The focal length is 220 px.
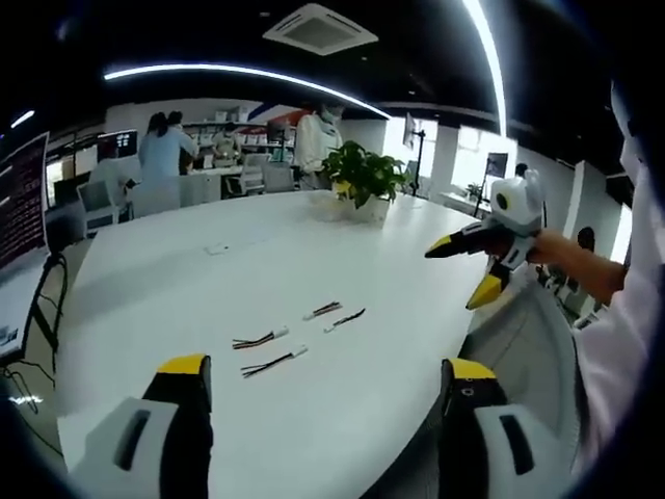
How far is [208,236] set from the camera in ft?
2.031

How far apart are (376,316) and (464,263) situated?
1.525 ft

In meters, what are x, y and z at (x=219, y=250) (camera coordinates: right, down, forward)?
(-0.306, -0.024, 0.549)

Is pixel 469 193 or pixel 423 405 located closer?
pixel 423 405

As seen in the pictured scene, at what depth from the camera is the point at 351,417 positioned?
0.209 meters

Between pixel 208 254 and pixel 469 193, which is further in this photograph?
pixel 469 193

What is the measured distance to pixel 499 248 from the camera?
0.818 ft

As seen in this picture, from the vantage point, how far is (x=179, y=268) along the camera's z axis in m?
0.437

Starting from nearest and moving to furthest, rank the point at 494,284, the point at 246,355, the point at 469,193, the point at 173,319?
1. the point at 494,284
2. the point at 246,355
3. the point at 173,319
4. the point at 469,193

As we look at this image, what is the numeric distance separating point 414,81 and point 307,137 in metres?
3.628

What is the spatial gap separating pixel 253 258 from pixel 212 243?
0.536ft

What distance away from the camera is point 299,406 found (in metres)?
0.216

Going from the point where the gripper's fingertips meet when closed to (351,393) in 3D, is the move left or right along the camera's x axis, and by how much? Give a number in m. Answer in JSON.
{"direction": "right", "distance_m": 0.029}

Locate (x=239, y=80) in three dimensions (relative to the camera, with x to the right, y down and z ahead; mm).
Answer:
(-2195, -4266, 3600)

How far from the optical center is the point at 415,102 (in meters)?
4.158

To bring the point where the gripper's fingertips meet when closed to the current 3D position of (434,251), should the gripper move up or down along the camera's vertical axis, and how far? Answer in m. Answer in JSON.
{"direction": "up", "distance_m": 0.061}

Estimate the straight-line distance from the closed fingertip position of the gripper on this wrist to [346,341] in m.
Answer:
0.217

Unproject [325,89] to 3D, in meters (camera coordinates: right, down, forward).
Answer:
(-0.121, -3.824, 3.893)

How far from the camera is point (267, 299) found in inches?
15.45

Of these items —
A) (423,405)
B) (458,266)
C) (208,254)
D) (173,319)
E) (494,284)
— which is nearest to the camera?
(494,284)

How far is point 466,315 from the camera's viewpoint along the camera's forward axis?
0.401 meters

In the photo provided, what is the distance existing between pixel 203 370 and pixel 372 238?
702mm

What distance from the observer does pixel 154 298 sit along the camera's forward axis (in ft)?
1.080

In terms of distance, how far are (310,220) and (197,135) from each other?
18.125 feet

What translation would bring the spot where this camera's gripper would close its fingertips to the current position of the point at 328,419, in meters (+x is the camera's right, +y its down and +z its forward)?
(0.000, 0.136, 0.081)

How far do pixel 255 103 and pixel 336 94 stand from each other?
7.767 ft

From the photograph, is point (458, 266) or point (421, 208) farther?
point (421, 208)
